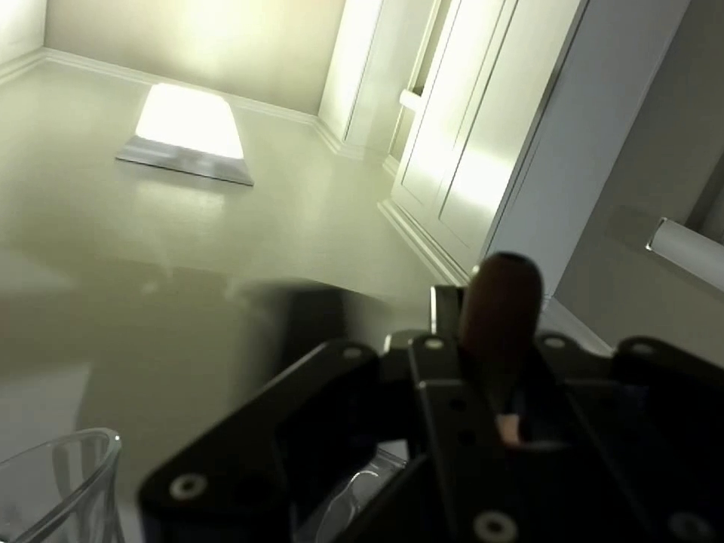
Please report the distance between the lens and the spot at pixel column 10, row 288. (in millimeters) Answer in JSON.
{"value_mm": 1411}
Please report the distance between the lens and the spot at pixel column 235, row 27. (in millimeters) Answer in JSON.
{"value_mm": 4030}
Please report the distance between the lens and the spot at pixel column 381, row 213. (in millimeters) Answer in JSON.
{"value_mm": 2806}
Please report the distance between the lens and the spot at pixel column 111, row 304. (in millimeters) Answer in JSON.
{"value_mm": 1464}
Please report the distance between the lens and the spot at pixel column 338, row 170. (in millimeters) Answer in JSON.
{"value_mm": 3352}
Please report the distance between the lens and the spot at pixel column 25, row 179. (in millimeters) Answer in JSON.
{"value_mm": 2022}
